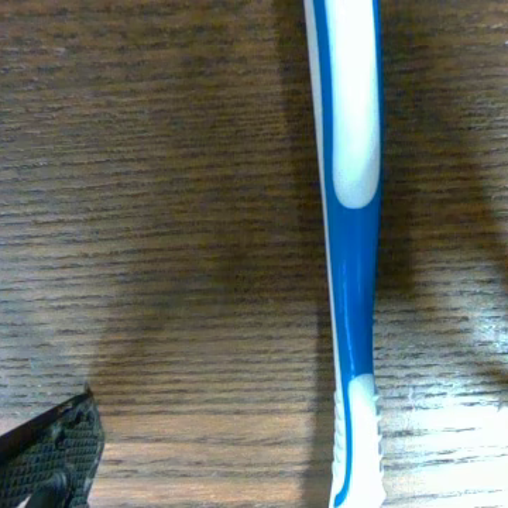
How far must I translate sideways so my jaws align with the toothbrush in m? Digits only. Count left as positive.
-0.003

